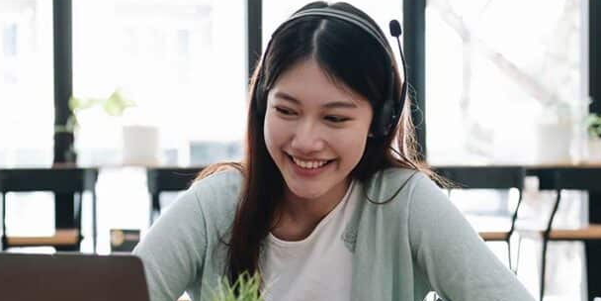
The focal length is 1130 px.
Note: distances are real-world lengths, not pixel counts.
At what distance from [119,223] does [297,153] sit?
412 centimetres

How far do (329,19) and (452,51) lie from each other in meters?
4.56

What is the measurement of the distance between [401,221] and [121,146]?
3971 mm

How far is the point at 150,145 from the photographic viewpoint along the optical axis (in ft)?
18.0

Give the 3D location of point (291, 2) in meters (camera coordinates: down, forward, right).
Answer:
(-0.80, 6.14, -0.05)

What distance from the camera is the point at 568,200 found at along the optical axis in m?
6.06

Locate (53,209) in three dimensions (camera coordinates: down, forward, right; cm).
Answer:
(30, 575, -127)

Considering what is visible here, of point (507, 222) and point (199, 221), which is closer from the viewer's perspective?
point (199, 221)

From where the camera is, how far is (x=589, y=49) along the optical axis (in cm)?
609

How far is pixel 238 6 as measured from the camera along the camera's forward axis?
19.8 feet

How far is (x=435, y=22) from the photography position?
620 cm

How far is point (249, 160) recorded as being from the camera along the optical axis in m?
1.82

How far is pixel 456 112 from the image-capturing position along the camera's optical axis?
243 inches

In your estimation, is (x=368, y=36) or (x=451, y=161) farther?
(x=451, y=161)

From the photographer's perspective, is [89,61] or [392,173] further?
[89,61]

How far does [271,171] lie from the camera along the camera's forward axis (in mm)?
1820

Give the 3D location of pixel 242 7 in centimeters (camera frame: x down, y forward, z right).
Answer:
(-76, 605, -31)

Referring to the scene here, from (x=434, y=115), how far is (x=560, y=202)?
2.66 feet

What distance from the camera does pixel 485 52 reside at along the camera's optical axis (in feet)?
20.3

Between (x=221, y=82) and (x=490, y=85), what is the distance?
1455 mm

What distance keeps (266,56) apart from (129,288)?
784 mm
